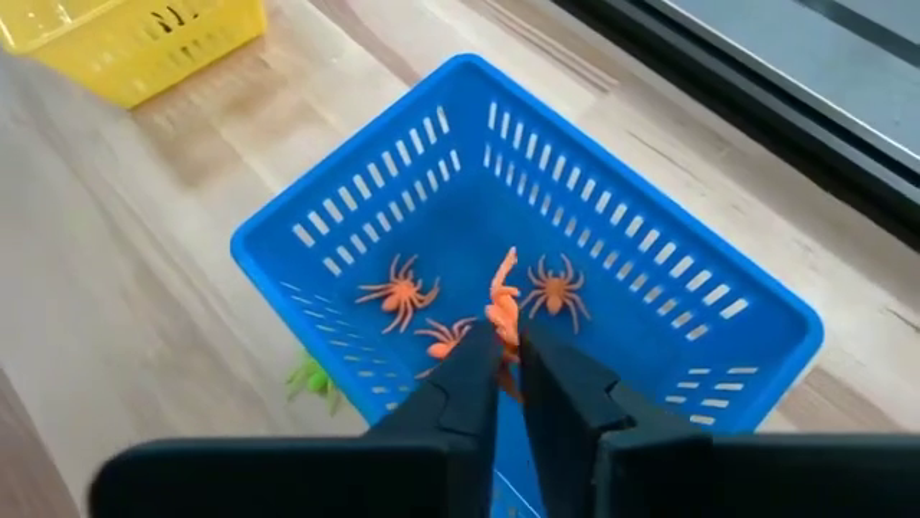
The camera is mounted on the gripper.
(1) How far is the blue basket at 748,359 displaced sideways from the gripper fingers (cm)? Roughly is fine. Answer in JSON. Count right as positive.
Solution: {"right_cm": 8}
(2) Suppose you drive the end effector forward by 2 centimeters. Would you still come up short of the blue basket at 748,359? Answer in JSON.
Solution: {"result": true}
